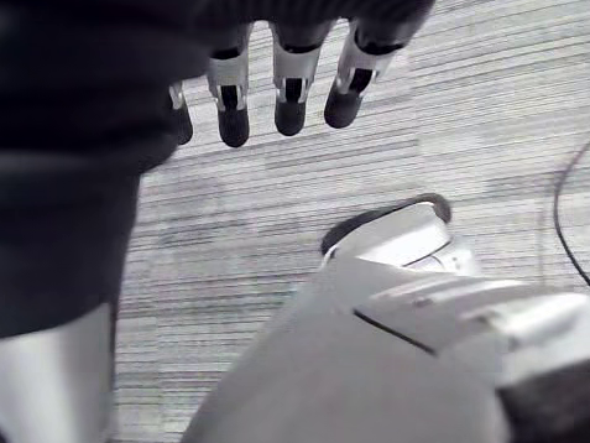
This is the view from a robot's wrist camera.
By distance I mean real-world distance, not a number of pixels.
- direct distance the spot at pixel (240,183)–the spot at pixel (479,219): 37.0 cm.
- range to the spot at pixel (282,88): 16.3 cm.
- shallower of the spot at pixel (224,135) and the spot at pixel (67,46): The spot at pixel (67,46).
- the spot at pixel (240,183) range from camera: 64.7 cm.
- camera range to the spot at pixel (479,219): 57.5 cm.
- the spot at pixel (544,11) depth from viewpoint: 56.2 cm.
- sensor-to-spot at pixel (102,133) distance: 4.8 cm.
